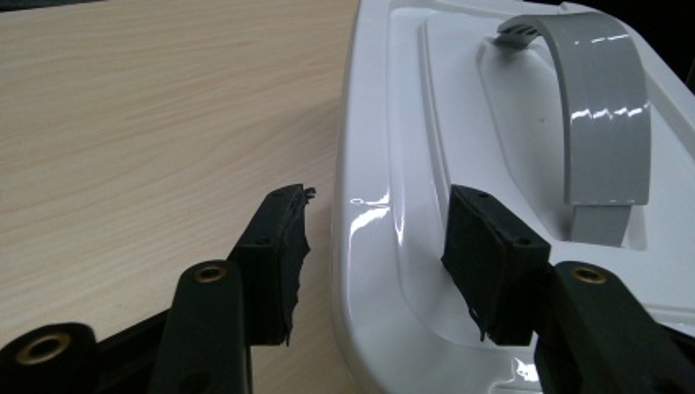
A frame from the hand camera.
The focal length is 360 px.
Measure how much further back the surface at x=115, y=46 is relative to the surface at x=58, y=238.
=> Approximately 110 mm.
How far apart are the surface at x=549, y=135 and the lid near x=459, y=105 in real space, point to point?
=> Approximately 42 mm.
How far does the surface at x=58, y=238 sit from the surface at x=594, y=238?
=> Approximately 285 mm.
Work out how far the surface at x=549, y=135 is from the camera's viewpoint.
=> Approximately 158 mm.
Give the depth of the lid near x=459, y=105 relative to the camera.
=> Approximately 163 mm.
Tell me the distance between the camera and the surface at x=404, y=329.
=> Approximately 85 mm.
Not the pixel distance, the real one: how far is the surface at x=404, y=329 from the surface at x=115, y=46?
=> Approximately 383 mm.
